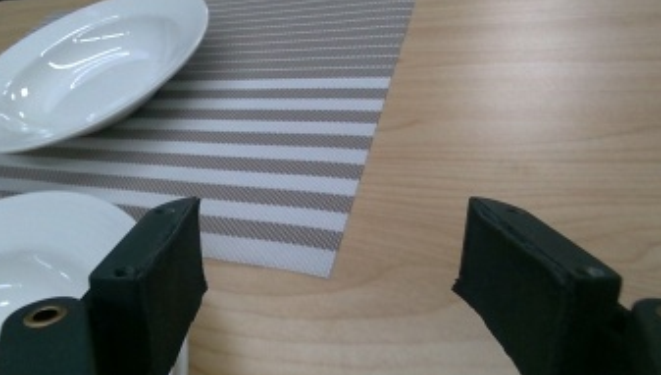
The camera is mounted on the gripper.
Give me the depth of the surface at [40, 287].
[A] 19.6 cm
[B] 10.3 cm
A
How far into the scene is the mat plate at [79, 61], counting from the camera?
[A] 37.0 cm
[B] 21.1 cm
A
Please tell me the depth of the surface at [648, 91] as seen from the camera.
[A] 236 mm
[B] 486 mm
A
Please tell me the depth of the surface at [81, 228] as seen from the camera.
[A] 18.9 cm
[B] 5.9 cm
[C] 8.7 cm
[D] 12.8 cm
A
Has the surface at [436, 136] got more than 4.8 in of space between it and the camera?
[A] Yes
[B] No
A
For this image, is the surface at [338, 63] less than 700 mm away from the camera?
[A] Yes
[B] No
A
